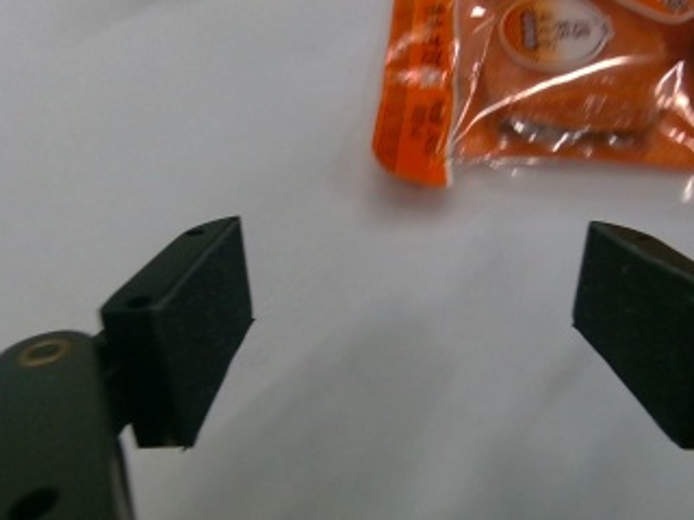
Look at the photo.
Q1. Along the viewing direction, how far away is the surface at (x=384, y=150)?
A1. Roughly 14.5 centimeters.

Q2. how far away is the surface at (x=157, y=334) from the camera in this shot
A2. Roughly 7.2 centimeters.

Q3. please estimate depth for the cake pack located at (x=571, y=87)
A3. Roughly 16.1 centimeters.

